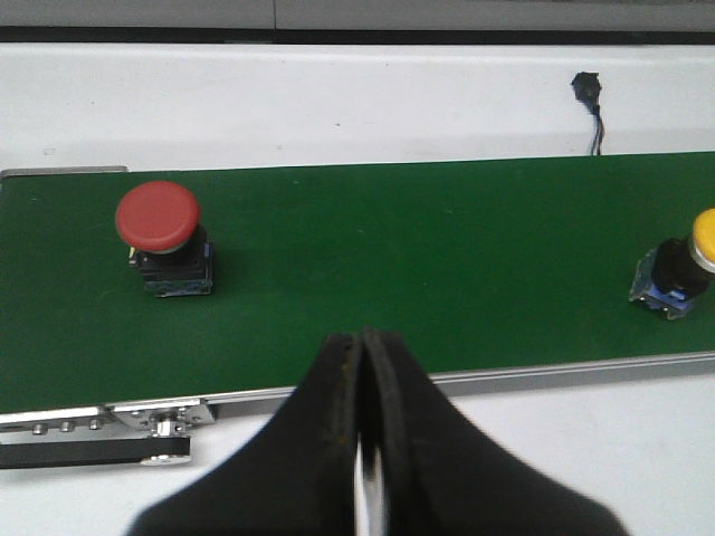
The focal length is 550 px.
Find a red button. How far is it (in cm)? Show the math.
Position in the image: (158, 214)
Opposite edges: (157, 181), (157, 251)
Span in the image = 251 - 181 = 70 px
Physical span ≈ 3.5 cm
Depth = focal length × physical span / span in the image = 550 × 3.5 / 70 = 27.5 cm
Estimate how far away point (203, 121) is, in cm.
46.0
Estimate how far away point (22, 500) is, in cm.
32.7
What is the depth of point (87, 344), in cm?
30.3
